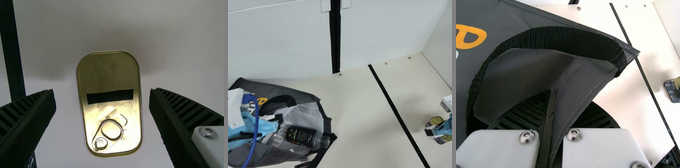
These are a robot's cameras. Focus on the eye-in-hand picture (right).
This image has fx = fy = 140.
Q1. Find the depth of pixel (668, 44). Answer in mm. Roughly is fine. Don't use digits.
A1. six hundred forty-eight millimetres

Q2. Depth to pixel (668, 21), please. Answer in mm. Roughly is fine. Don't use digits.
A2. six hundred fifty-eight millimetres

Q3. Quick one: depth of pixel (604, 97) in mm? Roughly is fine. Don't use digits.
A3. four hundred nineteen millimetres

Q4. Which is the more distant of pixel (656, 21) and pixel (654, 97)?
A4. pixel (656, 21)

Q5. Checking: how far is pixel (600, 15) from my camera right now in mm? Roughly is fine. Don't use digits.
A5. five hundred three millimetres

